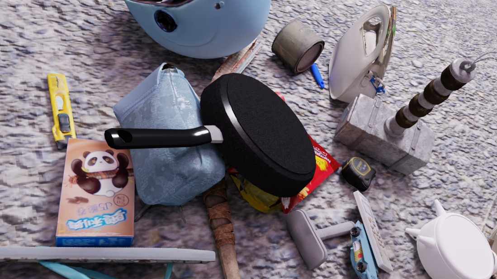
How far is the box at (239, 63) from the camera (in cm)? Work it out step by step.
Opposite edges: (213, 81), (255, 39)
Real span parallel to the image plane ≈ 11.6 cm
Apparent span = sqrt((255 - 213)^2 + (81 - 39)^2) = 59 px
Focal length ≈ 410 px
Distance = focal length * real span / apparent span = 410 * 11.6 / 59 = 80.6 cm
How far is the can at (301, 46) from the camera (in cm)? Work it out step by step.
Opposite edges: (281, 29), (314, 63)
Real span parallel to the image plane ≈ 10.0 cm
Apparent span = sqrt((314 - 281)^2 + (63 - 29)^2) = 47 px
Distance = focal length * real span / apparent span = 410 * 10.0 / 47 = 87.2 cm
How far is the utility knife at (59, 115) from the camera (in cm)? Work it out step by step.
Opposite edges: (52, 73), (65, 147)
Real span parallel to the image plane ≈ 11.3 cm
Apparent span = sqrt((65 - 52)^2 + (147 - 73)^2) = 75 px
Distance = focal length * real span / apparent span = 410 * 11.3 / 75 = 61.8 cm
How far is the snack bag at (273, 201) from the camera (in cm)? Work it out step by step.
Opposite edges: (242, 197), (337, 161)
Real span parallel to the image plane ≈ 17.3 cm
Apparent span = sqrt((337 - 242)^2 + (197 - 161)^2) = 102 px
Distance = focal length * real span / apparent span = 410 * 17.3 / 102 = 69.5 cm
